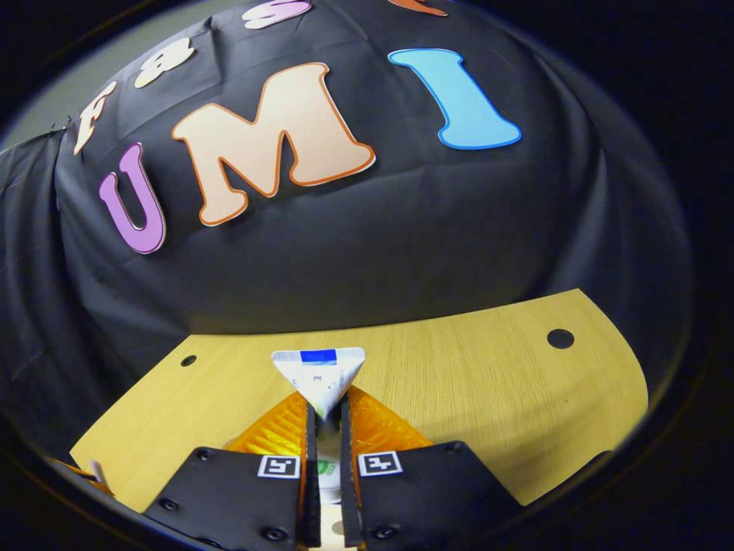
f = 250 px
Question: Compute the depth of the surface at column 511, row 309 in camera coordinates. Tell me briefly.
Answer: The camera is separated from the surface at column 511, row 309 by 45.0 cm.

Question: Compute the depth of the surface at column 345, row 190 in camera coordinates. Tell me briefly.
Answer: The camera is separated from the surface at column 345, row 190 by 41.7 cm.

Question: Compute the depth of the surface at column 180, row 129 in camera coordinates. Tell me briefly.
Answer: The camera is separated from the surface at column 180, row 129 by 32.2 cm.

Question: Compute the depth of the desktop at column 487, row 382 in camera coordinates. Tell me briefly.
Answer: The camera is separated from the desktop at column 487, row 382 by 30.4 cm.

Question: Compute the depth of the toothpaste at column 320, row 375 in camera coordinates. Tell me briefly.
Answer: The camera is separated from the toothpaste at column 320, row 375 by 11.7 cm.

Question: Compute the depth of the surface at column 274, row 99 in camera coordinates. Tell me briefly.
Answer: The camera is separated from the surface at column 274, row 99 by 33.3 cm.

